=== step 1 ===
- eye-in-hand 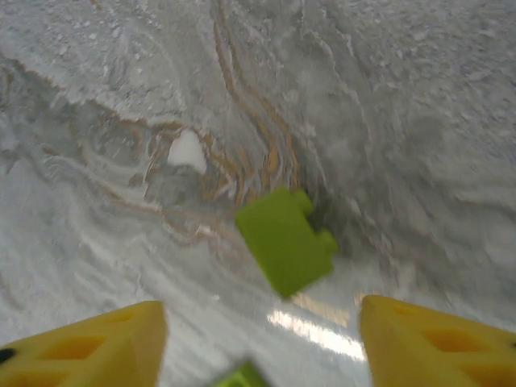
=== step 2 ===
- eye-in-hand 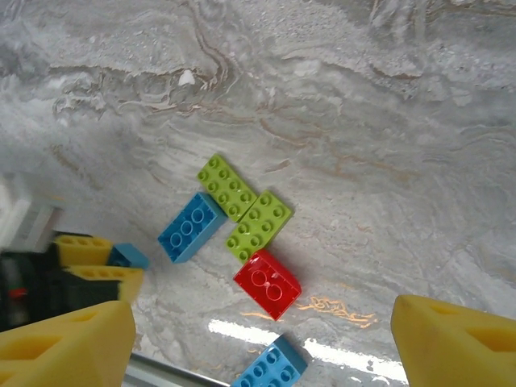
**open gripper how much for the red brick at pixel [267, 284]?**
About 1.8 inches

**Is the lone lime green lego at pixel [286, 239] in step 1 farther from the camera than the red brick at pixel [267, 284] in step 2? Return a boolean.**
False

